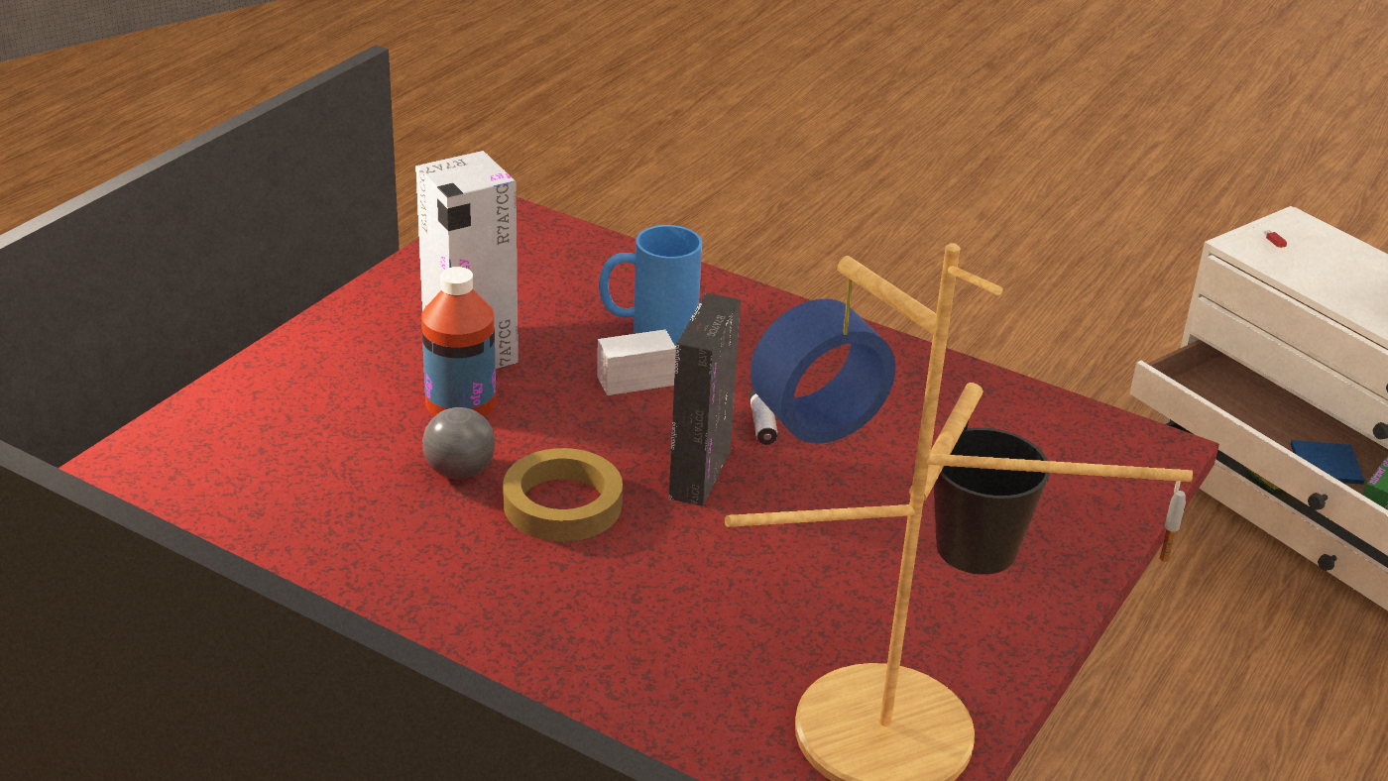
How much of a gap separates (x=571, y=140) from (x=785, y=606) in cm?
282.4

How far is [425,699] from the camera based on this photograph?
112.9cm

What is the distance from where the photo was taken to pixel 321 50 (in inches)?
182.12

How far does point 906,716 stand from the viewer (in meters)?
1.462

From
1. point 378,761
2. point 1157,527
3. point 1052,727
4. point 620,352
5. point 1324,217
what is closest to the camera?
point 378,761

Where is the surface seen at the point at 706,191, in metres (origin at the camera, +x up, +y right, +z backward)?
(0.441, 0.028, -4.102)

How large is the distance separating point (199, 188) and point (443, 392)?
0.418 m

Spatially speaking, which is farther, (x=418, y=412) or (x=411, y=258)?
(x=411, y=258)

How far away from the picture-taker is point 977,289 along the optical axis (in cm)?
380.4

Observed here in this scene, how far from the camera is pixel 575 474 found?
171.4 cm

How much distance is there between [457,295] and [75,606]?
1.749 ft

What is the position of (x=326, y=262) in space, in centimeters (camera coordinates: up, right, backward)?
(15.4, -44.0, -221.1)

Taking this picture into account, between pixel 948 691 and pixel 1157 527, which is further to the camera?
pixel 1157 527

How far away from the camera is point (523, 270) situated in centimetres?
202.6

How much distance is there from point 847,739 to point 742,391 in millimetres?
499

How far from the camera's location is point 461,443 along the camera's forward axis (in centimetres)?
166.9

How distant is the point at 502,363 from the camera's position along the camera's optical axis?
1864mm
